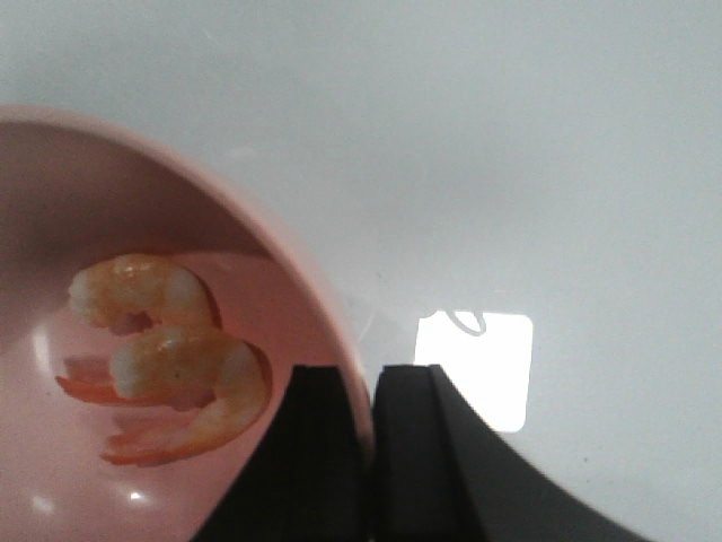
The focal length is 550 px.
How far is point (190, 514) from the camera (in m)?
0.156
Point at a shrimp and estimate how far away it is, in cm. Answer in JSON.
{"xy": [129, 285], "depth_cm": 15.5}
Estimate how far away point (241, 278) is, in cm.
16.1
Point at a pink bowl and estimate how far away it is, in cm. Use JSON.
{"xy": [94, 192], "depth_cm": 13.8}
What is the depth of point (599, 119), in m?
0.204
